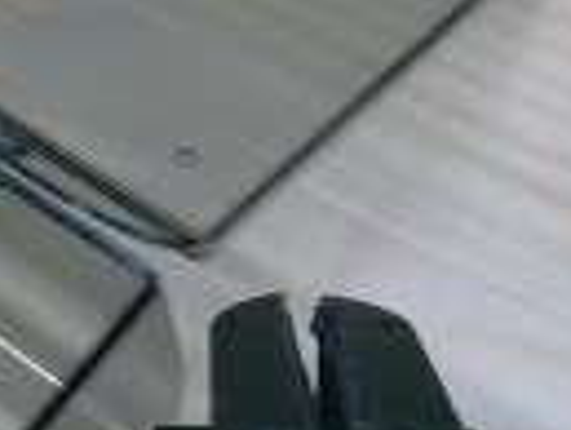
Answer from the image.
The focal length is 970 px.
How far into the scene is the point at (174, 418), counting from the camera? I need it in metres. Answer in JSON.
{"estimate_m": 0.150}
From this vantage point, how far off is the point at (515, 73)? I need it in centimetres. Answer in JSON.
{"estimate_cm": 18.5}
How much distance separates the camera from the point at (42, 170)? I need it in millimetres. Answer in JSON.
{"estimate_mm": 124}
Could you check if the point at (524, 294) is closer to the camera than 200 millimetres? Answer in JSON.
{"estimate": true}
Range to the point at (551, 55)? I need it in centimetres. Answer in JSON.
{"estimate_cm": 18.7}
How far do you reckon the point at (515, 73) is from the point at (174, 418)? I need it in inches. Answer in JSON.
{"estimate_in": 3.6}
